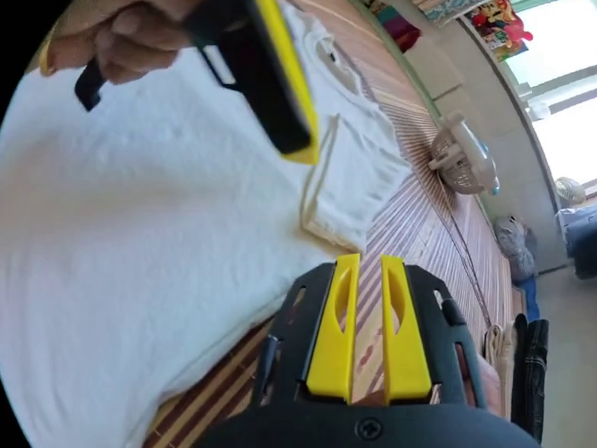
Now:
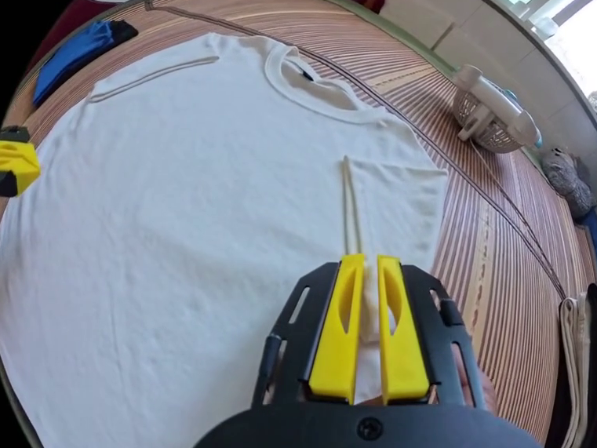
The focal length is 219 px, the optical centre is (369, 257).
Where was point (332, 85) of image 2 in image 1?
[347, 71]
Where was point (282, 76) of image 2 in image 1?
[314, 48]
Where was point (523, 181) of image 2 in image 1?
[473, 224]
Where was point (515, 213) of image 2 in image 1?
[459, 238]
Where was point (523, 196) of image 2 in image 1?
[470, 232]
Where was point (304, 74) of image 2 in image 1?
[331, 55]
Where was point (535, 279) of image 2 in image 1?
[466, 296]
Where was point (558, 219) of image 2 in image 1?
[497, 269]
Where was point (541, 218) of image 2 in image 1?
[482, 257]
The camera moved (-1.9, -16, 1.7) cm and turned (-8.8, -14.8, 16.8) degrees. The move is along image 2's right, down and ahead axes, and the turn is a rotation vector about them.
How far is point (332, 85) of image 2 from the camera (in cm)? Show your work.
In image 1: (347, 71)
Lens distortion: too large to triangulate
Depth ~ 37.6 cm
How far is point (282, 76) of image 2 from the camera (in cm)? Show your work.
In image 1: (314, 48)
Lens distortion: too large to triangulate
Depth ~ 34.0 cm
